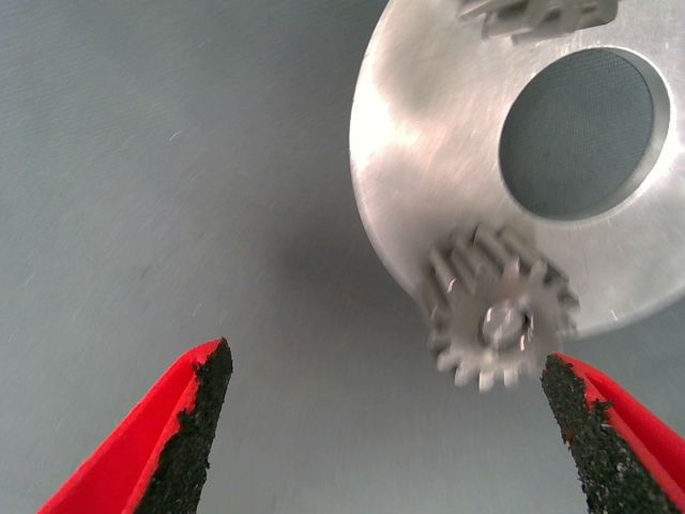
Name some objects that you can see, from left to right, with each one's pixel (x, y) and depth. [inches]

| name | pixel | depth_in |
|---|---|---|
| silver metal disc | [434, 95] | 4.4 |
| metal gear | [493, 306] | 4.4 |

